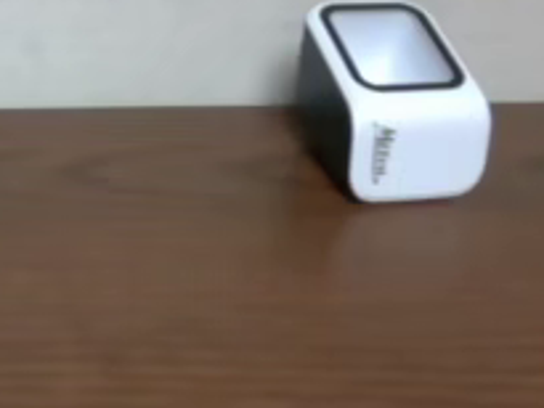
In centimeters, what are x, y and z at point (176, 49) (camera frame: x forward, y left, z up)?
(61.3, 6.9, 10.9)

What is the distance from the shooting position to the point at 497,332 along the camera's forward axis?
1.427 feet

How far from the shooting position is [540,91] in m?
0.716

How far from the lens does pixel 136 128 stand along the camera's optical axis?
23.11 inches

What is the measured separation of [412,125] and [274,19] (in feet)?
0.518

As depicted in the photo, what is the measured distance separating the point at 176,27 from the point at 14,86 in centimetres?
12.1

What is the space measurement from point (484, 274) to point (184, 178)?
0.180 meters

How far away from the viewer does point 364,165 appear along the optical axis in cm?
51.8

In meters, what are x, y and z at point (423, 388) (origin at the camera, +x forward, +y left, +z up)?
(0.390, -0.064, -0.081)

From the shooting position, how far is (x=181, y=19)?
0.603 meters

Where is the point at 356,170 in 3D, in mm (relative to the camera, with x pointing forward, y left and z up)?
(518, -46, 19)

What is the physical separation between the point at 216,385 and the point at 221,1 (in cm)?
32.1

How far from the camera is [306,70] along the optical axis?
1.889 feet

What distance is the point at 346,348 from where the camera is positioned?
40.7 centimetres

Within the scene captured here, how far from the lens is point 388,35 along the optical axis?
565 mm

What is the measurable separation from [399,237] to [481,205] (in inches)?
2.87

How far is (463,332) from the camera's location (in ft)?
1.413
